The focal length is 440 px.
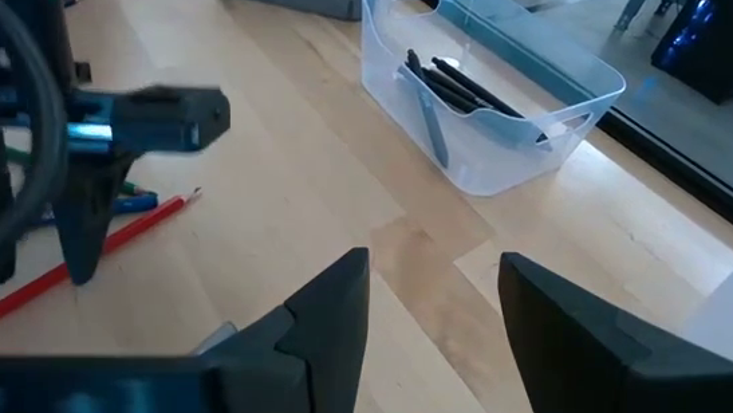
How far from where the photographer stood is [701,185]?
0.359 meters

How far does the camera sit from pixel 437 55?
463 mm

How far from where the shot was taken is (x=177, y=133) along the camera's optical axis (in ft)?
0.559

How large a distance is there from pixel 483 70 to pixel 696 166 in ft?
0.723

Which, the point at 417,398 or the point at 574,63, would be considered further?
the point at 574,63

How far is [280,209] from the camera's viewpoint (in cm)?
29.8

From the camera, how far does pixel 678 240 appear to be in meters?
0.325

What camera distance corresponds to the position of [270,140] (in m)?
0.343

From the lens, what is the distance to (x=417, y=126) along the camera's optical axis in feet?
1.150

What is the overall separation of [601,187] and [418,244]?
0.590 feet

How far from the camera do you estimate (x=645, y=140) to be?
1.265 feet

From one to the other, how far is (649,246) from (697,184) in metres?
0.098

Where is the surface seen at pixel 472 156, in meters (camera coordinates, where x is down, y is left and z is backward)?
(-0.036, -0.076, -0.306)

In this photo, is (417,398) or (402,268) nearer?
(417,398)

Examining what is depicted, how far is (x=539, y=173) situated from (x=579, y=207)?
4.1 centimetres

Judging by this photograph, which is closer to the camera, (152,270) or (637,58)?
(152,270)

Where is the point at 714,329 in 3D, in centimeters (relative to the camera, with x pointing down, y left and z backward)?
(7.1, -20.2, -24.1)
